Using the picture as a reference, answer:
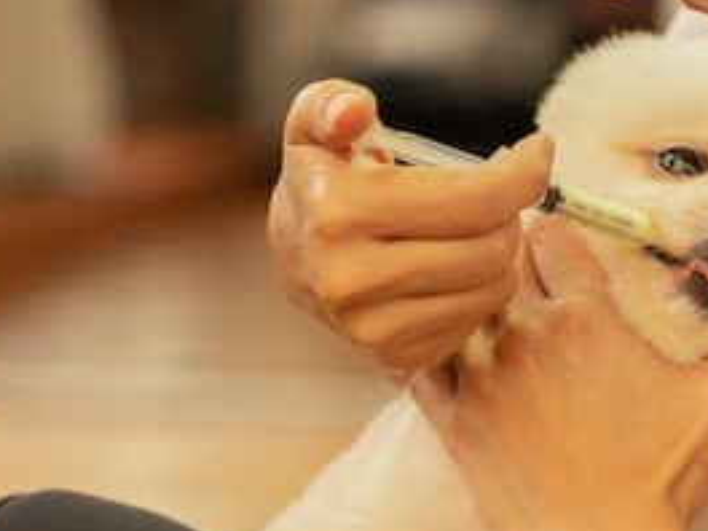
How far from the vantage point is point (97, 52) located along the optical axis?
18.1ft

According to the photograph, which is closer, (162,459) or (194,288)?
(162,459)

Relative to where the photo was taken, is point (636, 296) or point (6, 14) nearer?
point (636, 296)

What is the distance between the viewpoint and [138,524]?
1193 mm

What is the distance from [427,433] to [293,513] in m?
0.08

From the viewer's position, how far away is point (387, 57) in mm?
5522

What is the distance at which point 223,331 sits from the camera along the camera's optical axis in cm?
372

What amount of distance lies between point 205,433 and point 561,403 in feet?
6.70

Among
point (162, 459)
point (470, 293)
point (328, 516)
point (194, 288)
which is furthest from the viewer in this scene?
point (194, 288)

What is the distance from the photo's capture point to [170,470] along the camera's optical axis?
9.05ft

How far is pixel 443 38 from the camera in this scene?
5.46 metres

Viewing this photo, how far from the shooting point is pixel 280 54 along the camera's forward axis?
246 inches

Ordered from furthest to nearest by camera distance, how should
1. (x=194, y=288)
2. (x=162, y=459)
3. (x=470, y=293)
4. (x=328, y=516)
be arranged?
(x=194, y=288) > (x=162, y=459) > (x=328, y=516) > (x=470, y=293)

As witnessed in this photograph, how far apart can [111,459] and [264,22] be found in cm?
354

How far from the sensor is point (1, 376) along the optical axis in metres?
3.23

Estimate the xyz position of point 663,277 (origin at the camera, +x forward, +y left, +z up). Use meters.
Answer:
(0.98, -0.13, -0.01)

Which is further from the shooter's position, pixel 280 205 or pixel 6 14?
pixel 6 14

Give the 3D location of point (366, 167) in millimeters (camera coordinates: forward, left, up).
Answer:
(884, -5, 38)

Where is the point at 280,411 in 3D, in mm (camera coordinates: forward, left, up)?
(3091, 98, -195)

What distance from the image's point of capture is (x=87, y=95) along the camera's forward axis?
5095 millimetres

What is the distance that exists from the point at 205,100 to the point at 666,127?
5.24 m

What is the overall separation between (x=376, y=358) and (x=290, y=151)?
0.30 feet

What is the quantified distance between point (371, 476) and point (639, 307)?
151mm
